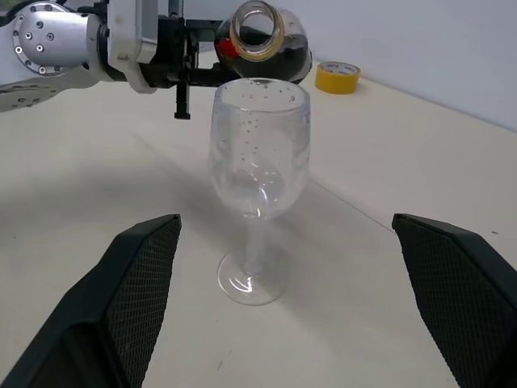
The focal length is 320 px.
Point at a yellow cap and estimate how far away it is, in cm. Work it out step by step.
Location: (336, 77)
Edge pixels: (317, 75), (357, 80)
Span in the image = sqrt((357 - 317)**2 + (80 - 75)**2) = 40 px
Actual span ~ 8.4 cm
Distance = focal length * actual span / span in the image = 320 * 8.4 / 40 = 67.2 cm
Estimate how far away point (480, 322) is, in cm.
6.4
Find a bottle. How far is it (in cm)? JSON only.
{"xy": [270, 48], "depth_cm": 20.7}
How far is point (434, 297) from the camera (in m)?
0.080
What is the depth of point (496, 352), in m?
0.060
